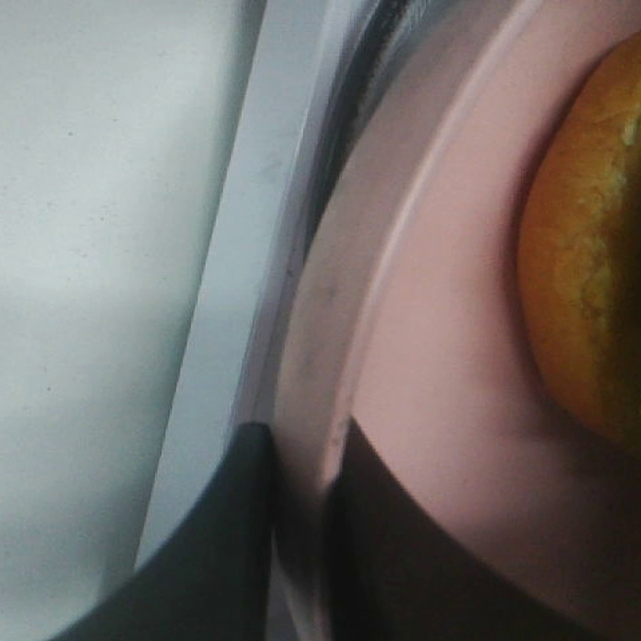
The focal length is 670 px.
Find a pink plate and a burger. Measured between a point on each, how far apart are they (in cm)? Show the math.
Pink plate: pixel (442, 335), depth ~ 14.3 cm
Burger: pixel (596, 267), depth ~ 13.9 cm
Gap in the image plane ~ 3.4 cm
Depth gap = 14.3 - 13.9 = 0.4 cm
Total distance = sqrt(gap in the image plane**2 + depth gap**2) = sqrt(3.4**2 + 0.4**2) = 3.4 cm
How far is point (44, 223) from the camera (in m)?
0.173
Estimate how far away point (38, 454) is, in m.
0.189
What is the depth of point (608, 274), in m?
0.139
